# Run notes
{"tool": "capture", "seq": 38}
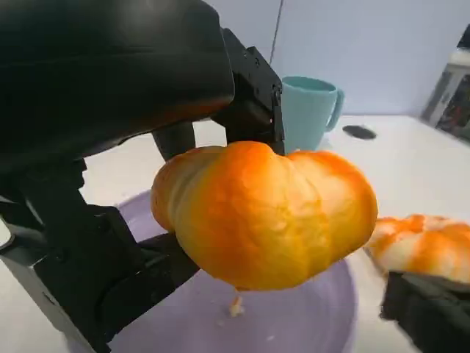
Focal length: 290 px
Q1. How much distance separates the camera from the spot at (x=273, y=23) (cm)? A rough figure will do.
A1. 46 cm

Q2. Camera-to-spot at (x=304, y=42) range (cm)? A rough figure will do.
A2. 50 cm

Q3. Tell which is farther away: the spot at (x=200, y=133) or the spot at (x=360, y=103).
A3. the spot at (x=360, y=103)

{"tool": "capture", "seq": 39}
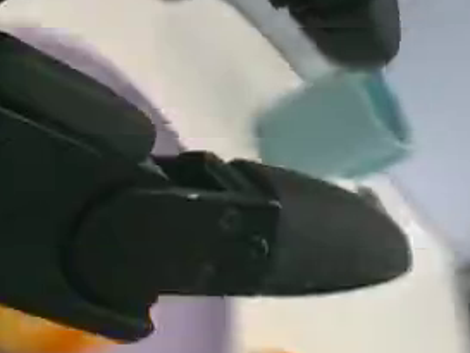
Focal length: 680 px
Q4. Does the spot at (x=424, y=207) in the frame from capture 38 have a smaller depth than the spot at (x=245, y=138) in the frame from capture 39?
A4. yep

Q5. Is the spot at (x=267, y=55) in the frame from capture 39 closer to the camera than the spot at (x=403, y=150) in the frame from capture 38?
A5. nope

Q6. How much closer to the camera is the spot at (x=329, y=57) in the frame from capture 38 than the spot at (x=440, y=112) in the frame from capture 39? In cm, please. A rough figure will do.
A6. 15 cm

